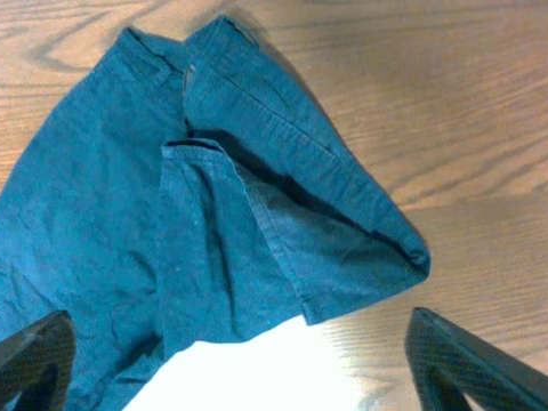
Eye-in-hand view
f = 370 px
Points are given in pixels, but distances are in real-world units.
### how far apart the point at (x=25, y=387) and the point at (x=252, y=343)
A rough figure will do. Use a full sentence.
Between the point at (x=25, y=387) and the point at (x=252, y=343), the distance is 353 mm.

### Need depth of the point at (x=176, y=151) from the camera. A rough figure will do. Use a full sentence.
The point at (x=176, y=151) lies at roughly 410 mm from the camera.

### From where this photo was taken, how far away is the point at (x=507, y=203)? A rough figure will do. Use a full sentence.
The distance between the lens and the point at (x=507, y=203) is 413 mm.

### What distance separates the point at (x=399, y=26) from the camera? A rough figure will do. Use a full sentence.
Along the camera's viewing axis, the point at (x=399, y=26) is 425 mm out.

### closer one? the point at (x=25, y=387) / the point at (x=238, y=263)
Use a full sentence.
Checking the point at (x=25, y=387) against the point at (x=238, y=263), the one with less depth is the point at (x=25, y=387).

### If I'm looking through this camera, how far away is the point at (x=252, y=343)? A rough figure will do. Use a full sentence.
The distance from the camera to the point at (x=252, y=343) is 406 mm.

